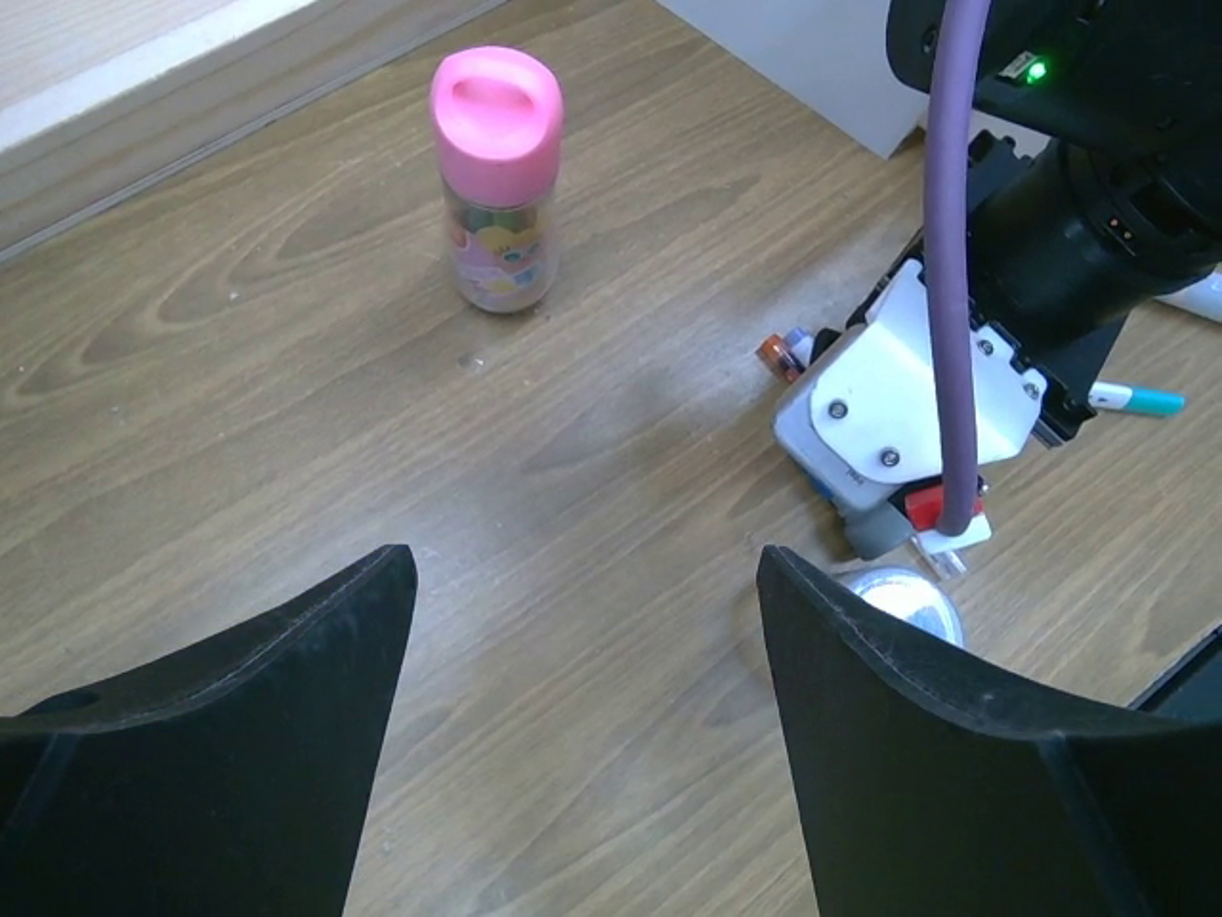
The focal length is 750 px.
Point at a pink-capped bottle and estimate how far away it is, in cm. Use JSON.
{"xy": [493, 104], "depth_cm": 23.0}
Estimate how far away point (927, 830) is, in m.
0.072
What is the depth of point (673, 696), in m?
0.324
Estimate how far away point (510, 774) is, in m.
0.309
